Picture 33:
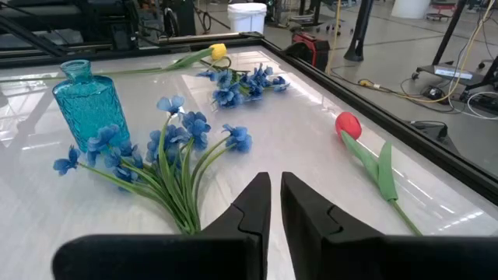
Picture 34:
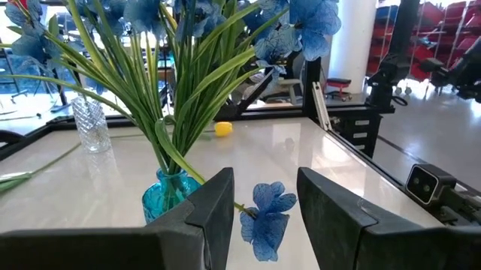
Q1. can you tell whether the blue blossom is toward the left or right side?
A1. Right.

